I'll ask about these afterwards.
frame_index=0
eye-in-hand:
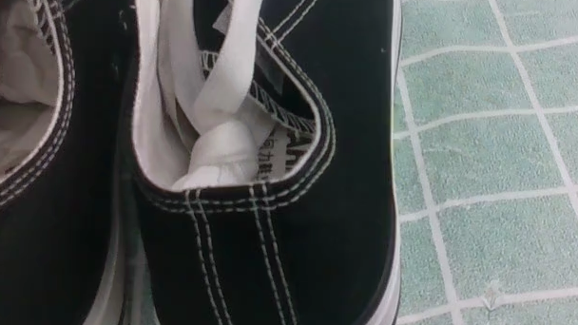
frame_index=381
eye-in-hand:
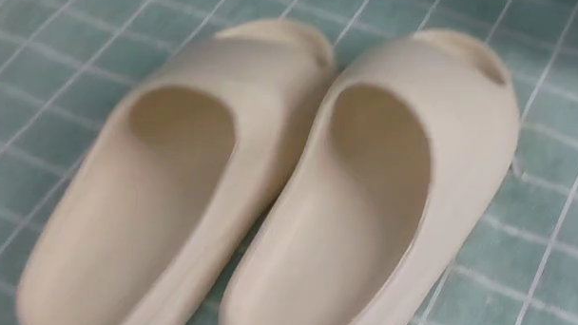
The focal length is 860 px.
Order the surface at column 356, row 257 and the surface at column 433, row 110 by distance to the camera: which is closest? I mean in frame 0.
The surface at column 356, row 257 is nearer.

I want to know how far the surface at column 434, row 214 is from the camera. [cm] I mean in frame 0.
Around 29.1 cm.

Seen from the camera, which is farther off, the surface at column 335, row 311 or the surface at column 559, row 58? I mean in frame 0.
That would be the surface at column 559, row 58.

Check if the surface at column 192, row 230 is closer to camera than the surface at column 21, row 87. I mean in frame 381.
yes

